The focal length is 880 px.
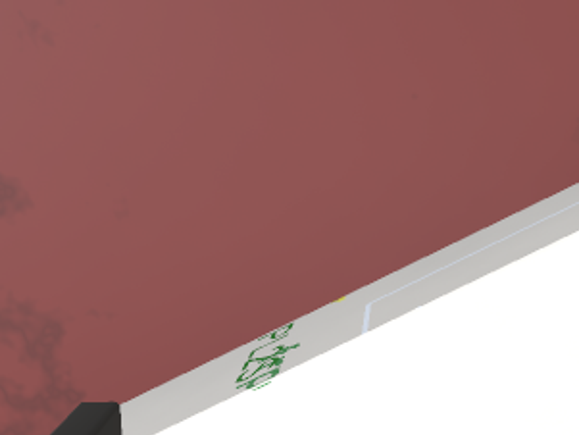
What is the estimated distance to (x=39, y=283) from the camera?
0.301m

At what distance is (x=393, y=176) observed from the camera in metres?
0.280

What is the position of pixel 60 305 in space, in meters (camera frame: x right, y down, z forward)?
(-0.074, 0.028, 0.301)

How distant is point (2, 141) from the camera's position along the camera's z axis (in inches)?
11.57

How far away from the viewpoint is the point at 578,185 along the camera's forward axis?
269 mm

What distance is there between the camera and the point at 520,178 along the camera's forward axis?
0.275m

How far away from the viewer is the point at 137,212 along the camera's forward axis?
292 mm

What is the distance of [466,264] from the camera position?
0.247 metres

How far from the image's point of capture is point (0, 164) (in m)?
0.295

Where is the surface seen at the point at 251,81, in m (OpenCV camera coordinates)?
(-0.012, -0.043, 0.281)

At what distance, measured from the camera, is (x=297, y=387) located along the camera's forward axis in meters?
0.237
